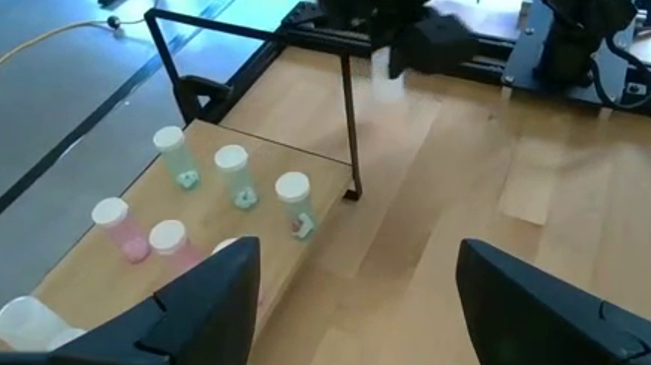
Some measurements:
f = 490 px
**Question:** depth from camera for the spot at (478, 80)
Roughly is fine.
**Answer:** about 61 cm

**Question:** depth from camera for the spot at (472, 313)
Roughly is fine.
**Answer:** about 10 cm

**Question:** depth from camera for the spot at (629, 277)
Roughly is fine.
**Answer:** about 42 cm

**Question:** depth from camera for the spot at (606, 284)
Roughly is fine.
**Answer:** about 41 cm

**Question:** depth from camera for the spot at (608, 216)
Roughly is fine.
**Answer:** about 46 cm

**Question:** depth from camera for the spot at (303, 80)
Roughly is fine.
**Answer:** about 64 cm

